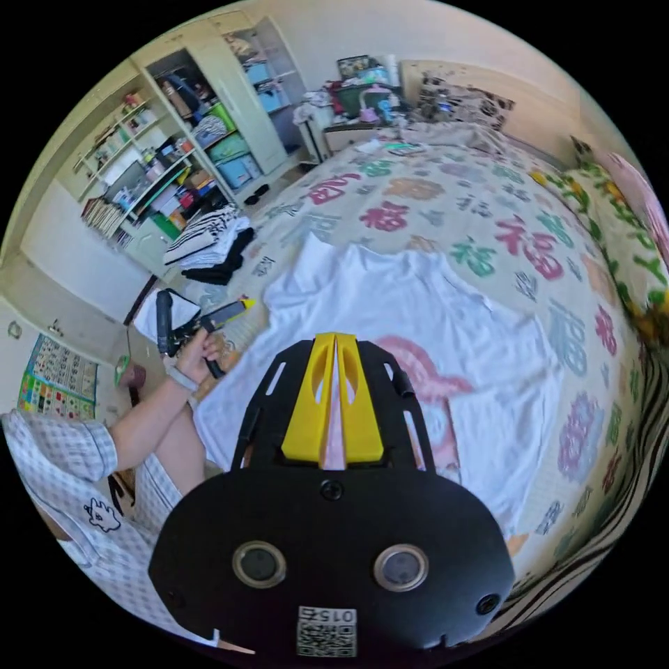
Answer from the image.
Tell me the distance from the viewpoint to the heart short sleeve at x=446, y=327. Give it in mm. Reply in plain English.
The camera sees the heart short sleeve at x=446, y=327 at a depth of 285 millimeters.
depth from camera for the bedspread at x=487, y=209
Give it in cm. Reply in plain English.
The camera sees the bedspread at x=487, y=209 at a depth of 35.8 centimeters.
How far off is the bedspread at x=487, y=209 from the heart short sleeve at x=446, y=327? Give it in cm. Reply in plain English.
From the heart short sleeve at x=446, y=327 to the bedspread at x=487, y=209 it is 40.9 centimeters.
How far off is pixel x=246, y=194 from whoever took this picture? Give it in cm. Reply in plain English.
The range from the camera to pixel x=246, y=194 is 163.7 centimeters.
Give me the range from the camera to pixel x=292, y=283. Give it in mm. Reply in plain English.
Looking through the camera, pixel x=292, y=283 is about 409 millimeters away.
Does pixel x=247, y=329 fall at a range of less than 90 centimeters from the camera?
yes
